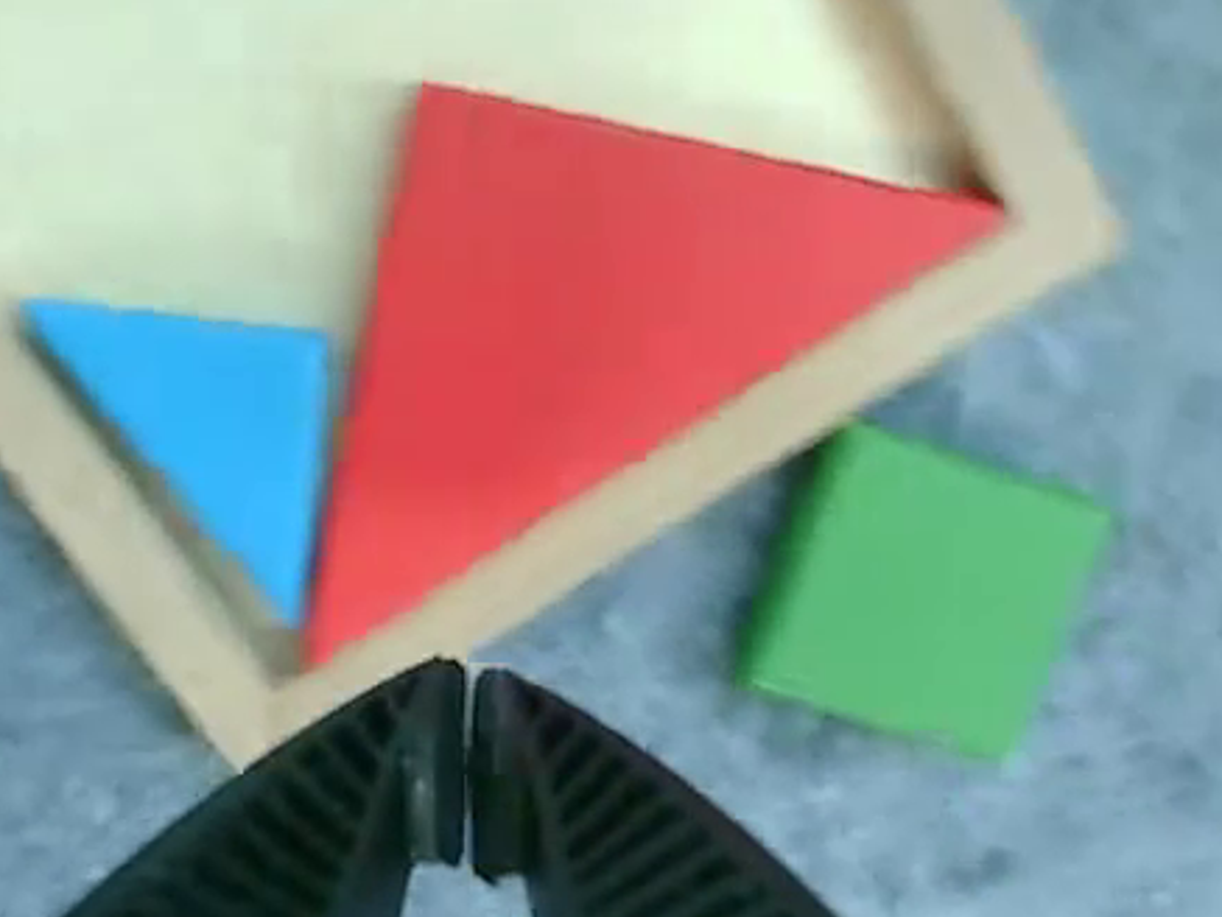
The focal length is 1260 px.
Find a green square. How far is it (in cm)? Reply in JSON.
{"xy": [926, 585], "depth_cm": 15.2}
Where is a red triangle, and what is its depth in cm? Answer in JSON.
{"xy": [599, 322], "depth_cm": 14.3}
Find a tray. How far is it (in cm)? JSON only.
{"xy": [320, 15], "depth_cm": 14.2}
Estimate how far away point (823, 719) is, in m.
0.164
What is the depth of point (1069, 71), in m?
0.150
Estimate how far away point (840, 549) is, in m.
0.150
